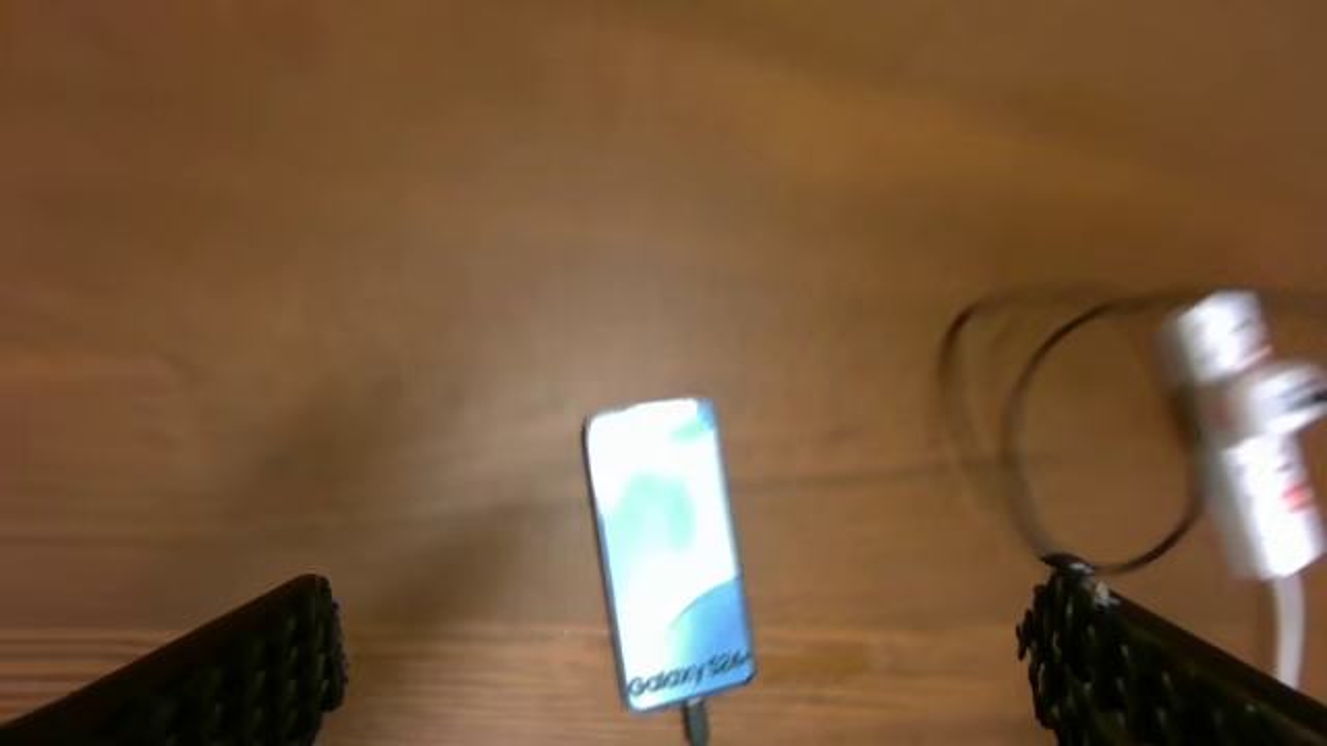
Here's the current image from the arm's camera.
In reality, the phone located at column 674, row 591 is 7.4 centimeters wide.
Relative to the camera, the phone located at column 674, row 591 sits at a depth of 36.6 centimeters.
